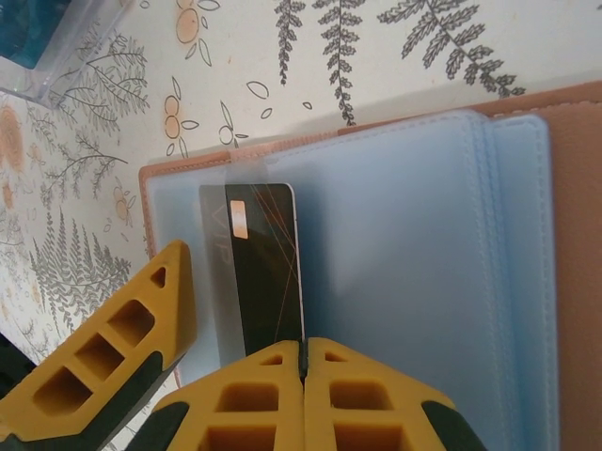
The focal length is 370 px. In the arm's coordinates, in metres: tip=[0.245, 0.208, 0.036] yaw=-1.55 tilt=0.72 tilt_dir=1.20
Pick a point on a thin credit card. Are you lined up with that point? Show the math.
Thin credit card: at (261, 215)
Where the gripper would land if lowered straight down: (337, 336)
Offset right in the image ≈ -0.017 m
Offset up in the image ≈ 0.034 m
Image right, in the arm's axes = (cos(yaw), sin(yaw)) = (cos(-1.55), sin(-1.55)) = (0.021, -1.000)
Image up, in the arm's axes = (-sin(yaw), cos(yaw)) = (1.000, 0.021)
Move = offset right · image right + offset up · image up = -0.017 · (0.021, -1.000) + 0.034 · (1.000, 0.021) = (0.034, 0.018) m
Target = tip + move = (0.245, 0.208) + (0.034, 0.018) = (0.279, 0.226) m
Length of the move = √(0.034² + 0.018²) = 0.038 m
Lined up (within 0.02 m)? 0.038 ≥ 0.02, so no
